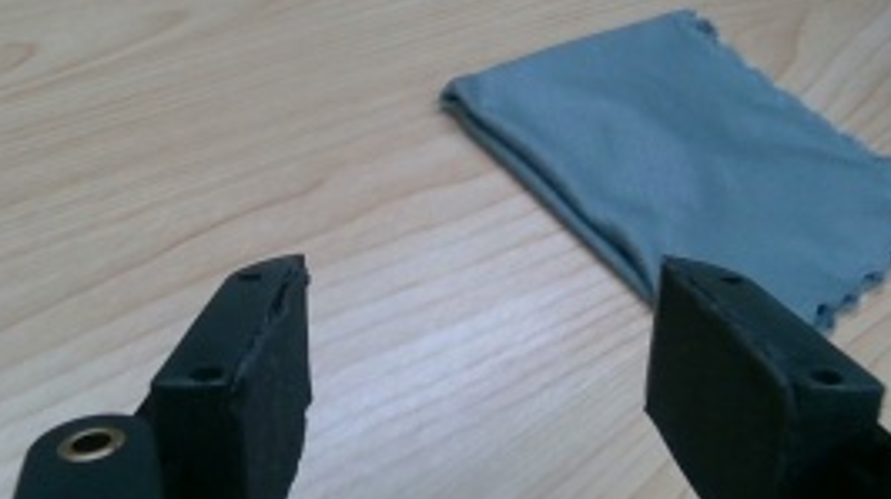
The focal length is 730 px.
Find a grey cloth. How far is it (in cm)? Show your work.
Position in the image: (654, 142)
Opposite edges: (520, 61), (871, 282)
Apparent size = √((871 - 520)² + (282 - 61)²) = 415 px
True size ≈ 12.8 cm
Distance = focal length × true size / apparent size = 730 × 12.8 / 415 = 22.5 cm
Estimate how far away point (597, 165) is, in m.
0.221
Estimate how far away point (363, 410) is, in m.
0.158
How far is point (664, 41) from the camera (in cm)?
27.4
